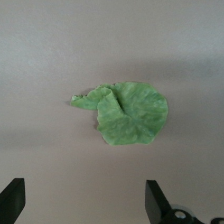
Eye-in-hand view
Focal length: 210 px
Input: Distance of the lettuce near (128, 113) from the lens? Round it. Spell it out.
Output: Thirteen inches
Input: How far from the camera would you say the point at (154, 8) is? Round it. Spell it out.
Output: Twelve inches
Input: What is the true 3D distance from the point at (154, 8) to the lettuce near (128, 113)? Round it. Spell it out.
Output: Six inches
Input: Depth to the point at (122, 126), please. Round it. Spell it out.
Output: Thirteen inches
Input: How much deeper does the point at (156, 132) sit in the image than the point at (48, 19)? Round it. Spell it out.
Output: Two inches
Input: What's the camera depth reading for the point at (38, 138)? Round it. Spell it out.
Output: Thirteen inches
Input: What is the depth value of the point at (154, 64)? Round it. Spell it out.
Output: Twelve inches
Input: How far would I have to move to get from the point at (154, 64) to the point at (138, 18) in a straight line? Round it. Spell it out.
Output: Three inches
